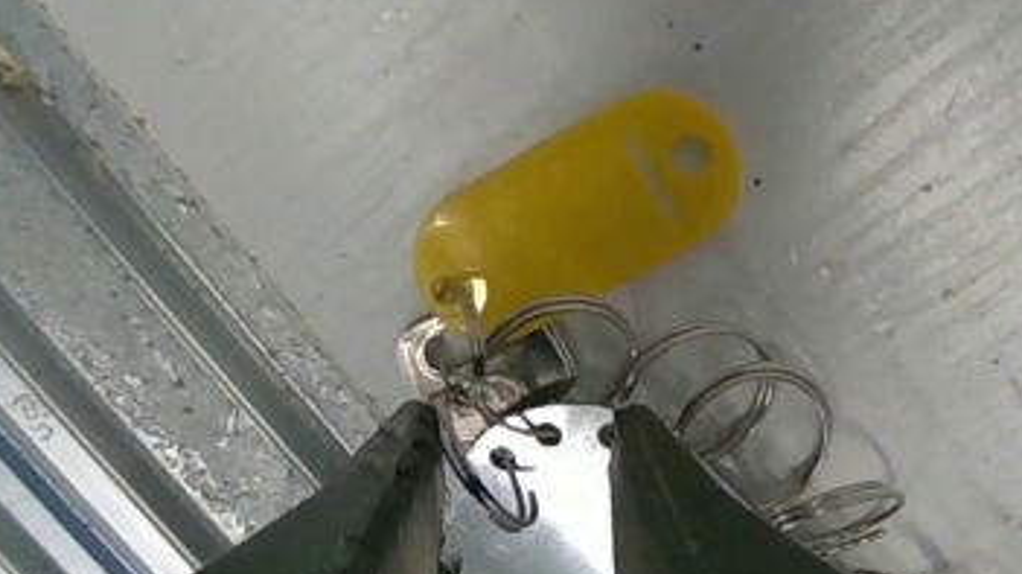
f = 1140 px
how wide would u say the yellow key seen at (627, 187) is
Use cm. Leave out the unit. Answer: 2.3
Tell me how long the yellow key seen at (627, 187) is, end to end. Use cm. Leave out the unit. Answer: 4.9
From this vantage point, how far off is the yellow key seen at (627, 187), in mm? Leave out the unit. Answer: 154
